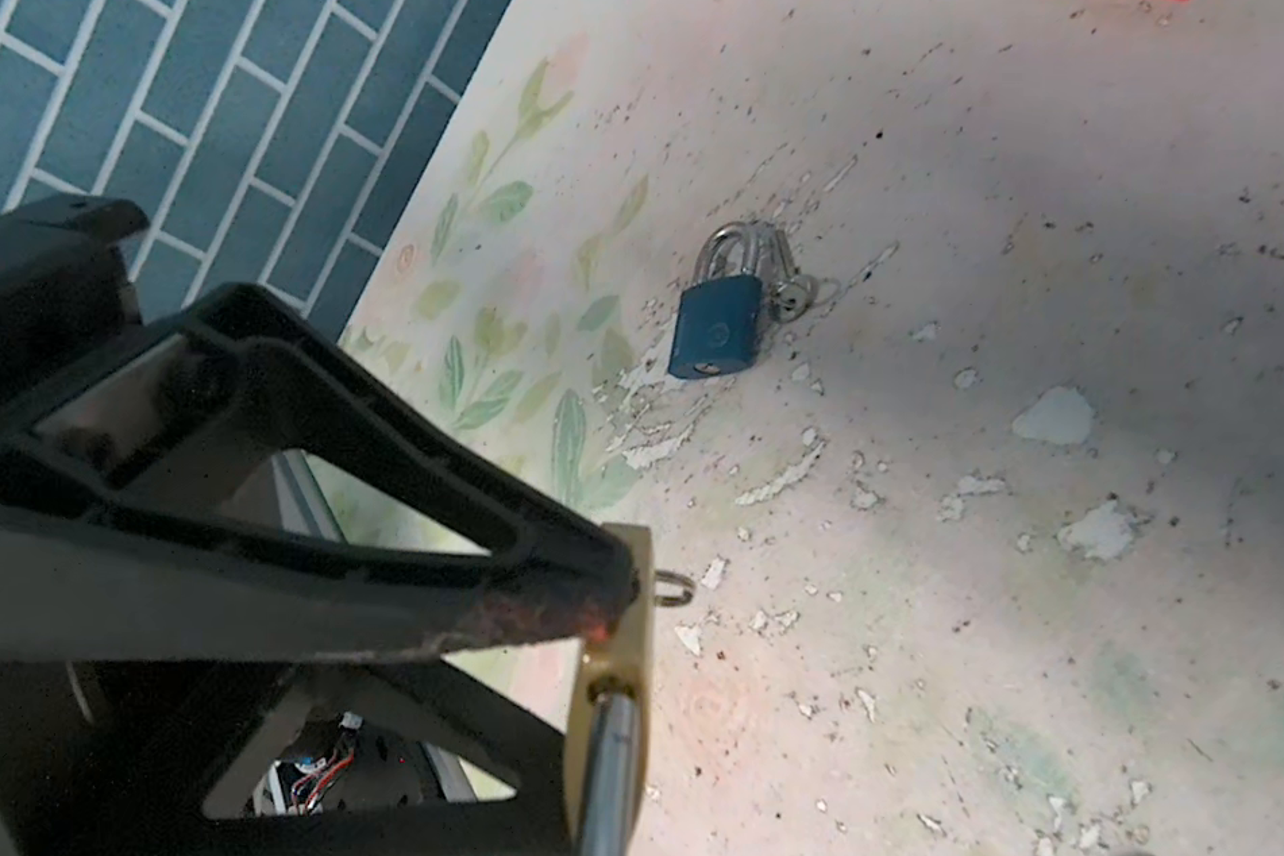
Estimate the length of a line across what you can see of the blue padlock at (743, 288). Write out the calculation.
Physical size: about 6.6 cm
Edge pixels: (668, 365), (786, 245)
Apparent size = sqrt((786 - 668)^2 + (365 - 245)^2) = 168 px
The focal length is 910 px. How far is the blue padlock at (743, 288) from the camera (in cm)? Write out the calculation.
Distance from the camera = focal length * physical size / apparent size = 910 * 6.6 / 168 = 35.8 cm
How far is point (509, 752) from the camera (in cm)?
14.1
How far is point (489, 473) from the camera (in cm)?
12.5
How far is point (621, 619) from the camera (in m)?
0.113
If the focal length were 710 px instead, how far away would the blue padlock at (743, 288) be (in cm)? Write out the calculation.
Distance from the camera = focal length * physical size / apparent size = 710 * 6.6 / 168 = 27.9 cm
